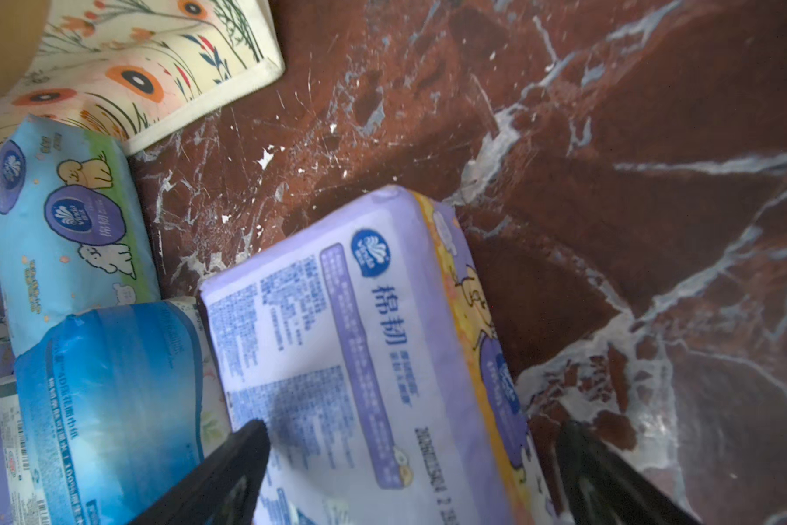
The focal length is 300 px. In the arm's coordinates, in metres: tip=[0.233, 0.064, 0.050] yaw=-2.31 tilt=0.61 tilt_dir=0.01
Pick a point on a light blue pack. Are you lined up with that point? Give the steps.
Light blue pack: at (77, 263)
Where the gripper would land, going straight down: (411, 432)
Gap right in the image ≈ -0.234 m
Gap up in the image ≈ 0.047 m
Image right, in the arm's axes = (cos(yaw), sin(yaw)) = (cos(-2.31), sin(-2.31)) = (-0.674, -0.739)
Image up, in the arm's axes = (-sin(yaw), cos(yaw)) = (0.739, -0.674)
Move = gap right · image right + gap up · image up = -0.234 · (-0.674, -0.739) + 0.047 · (0.739, -0.674) = (0.192, 0.141) m
New position = tip + move = (0.233, 0.064) + (0.192, 0.141) = (0.425, 0.205) m
Length of the move = √(0.192² + 0.141²) = 0.238 m
Lined up (within 0.02 m)? 0.238 ≥ 0.02, so no
